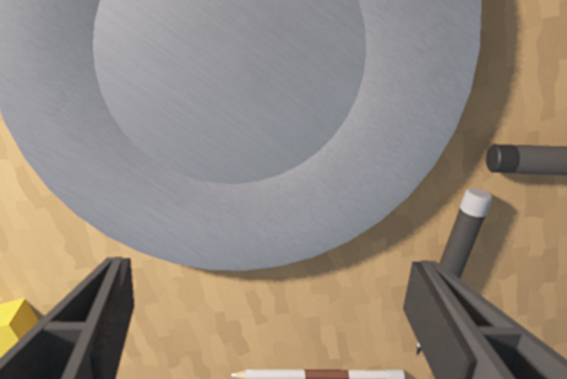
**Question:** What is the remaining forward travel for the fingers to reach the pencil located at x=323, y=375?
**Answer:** 17.9 cm

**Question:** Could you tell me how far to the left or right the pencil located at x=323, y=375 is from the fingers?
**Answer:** right by 5.8 cm

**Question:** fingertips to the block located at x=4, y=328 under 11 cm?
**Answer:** no

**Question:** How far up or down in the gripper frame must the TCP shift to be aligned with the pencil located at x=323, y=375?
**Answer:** down by 21.7 cm

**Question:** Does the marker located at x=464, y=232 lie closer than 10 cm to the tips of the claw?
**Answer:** no

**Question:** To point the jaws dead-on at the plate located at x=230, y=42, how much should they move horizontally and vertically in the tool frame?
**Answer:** left by 0.9 cm, up by 1.9 cm

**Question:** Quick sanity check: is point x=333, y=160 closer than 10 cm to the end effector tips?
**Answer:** no

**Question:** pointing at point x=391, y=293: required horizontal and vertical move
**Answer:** right by 10.0 cm, down by 14.9 cm

